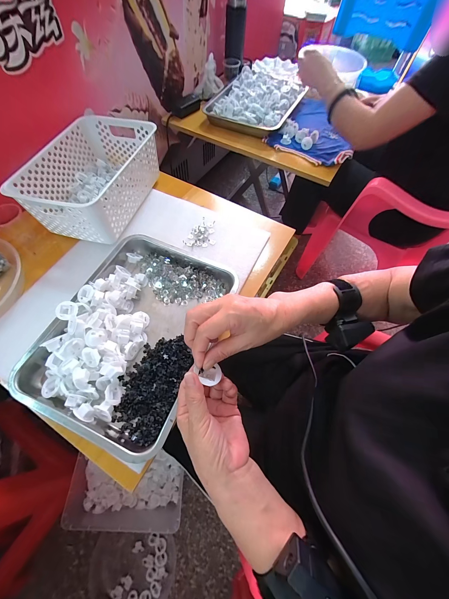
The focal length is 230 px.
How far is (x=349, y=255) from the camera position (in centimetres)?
113.5

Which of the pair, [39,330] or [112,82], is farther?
[112,82]

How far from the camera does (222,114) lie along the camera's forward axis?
2.367 feet

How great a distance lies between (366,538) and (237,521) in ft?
0.374

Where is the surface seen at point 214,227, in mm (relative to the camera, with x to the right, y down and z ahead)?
(-26, -170, 554)

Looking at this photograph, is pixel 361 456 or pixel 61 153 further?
pixel 61 153

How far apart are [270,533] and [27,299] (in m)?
0.549

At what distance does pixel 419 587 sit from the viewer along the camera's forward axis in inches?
5.32

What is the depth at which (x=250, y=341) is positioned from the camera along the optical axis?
262 mm

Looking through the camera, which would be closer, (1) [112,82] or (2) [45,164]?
(2) [45,164]

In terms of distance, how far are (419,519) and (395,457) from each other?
0.038m

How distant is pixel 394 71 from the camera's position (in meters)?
0.877

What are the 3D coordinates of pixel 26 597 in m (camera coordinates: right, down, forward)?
(-0.552, 0.831, 0.565)

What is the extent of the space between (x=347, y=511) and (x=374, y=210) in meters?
0.785

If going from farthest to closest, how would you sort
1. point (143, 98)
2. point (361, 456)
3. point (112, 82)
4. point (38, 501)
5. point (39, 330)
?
1. point (143, 98)
2. point (112, 82)
3. point (38, 501)
4. point (39, 330)
5. point (361, 456)

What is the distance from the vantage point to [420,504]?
6.08 inches

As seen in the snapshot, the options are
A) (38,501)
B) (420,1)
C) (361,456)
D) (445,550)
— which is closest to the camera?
(445,550)

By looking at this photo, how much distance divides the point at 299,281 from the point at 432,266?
789mm

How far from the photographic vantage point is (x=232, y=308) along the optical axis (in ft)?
0.813

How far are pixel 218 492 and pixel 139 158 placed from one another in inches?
24.42

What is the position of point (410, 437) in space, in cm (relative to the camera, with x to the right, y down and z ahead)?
(15.0, 11.3, 18.4)

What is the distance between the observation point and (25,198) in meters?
0.418

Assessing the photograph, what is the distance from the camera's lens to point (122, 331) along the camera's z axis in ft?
1.272
